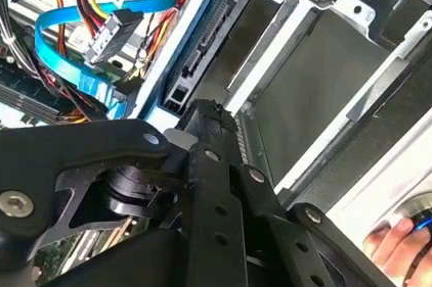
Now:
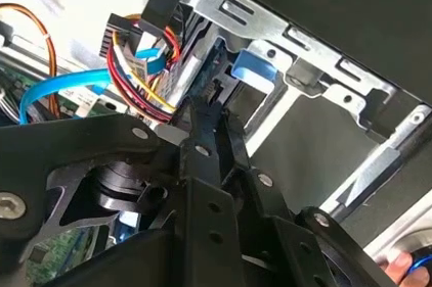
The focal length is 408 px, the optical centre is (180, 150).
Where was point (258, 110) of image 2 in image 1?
[269, 27]
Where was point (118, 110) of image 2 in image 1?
[124, 69]
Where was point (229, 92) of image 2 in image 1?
[242, 6]
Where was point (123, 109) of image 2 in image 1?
[130, 66]
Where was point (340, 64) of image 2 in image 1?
out of view
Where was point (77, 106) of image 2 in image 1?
[85, 57]
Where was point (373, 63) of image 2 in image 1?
out of view
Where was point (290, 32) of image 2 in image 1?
out of view
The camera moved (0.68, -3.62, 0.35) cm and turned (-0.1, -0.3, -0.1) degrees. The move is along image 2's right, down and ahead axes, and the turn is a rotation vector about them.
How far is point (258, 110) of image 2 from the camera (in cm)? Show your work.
Match in image 1: (269, 27)
Lens distortion: small
With the camera's turn undone = (269, 27) rotated by (0.1, 0.3, 0.1) degrees = (272, 26)
Shift in y = 26 − 110 = -84 px
Pixels from centre = 26 − 150 = -124 px
Depth = (focal length × move down − pixels from centre × move ahead) ÷ shift = (408 × (-3.62) − (-124) × 0.35) ÷ (-84) = (-1476.96 − (-43.4)) ÷ (-84) = -1433.56 ÷ (-84) = 17.1 cm
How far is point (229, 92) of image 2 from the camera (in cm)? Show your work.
Match in image 1: (242, 6)
Lens distortion: small
With the camera's turn undone = (242, 6) rotated by (0.1, 0.3, 0.1) degrees = (244, 5)
Shift in y = 5 − 92 = -87 px
Pixels from centre = 5 − 150 = -145 px
Depth = (focal length × move down − pixels from centre × move ahead) ÷ shift = (408 × (-3.62) − (-145) × 0.35) ÷ (-87) = (-1476.96 − (-50.75)) ÷ (-87) = -1426.21 ÷ (-87) = 16.4 cm
